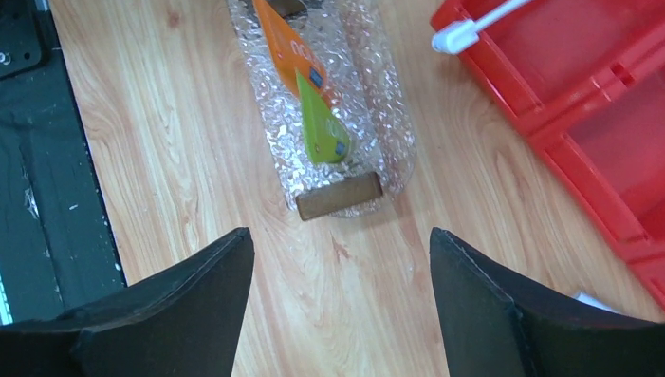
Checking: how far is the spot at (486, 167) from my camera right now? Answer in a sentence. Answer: The camera is separated from the spot at (486, 167) by 13.5 inches.
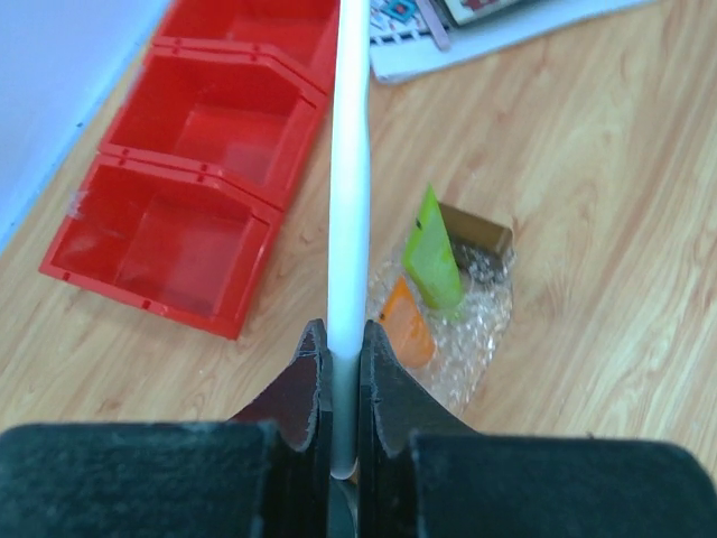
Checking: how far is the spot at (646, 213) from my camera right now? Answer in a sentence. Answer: The camera is separated from the spot at (646, 213) by 15.0 inches.
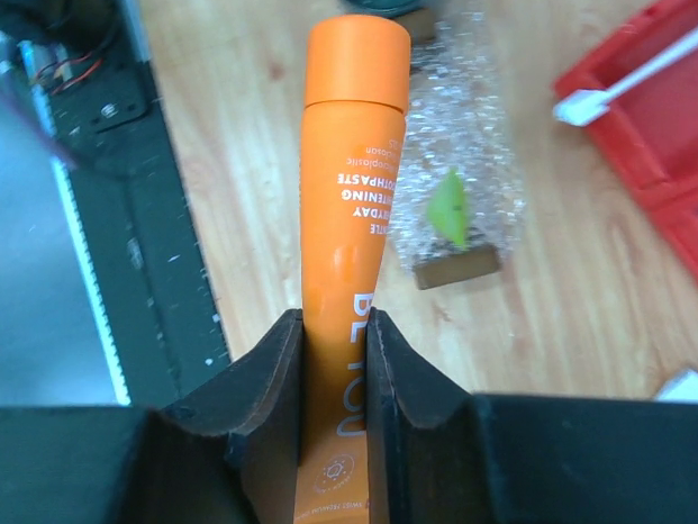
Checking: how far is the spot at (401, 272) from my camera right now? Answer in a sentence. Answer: The camera is separated from the spot at (401, 272) by 17.0 inches.
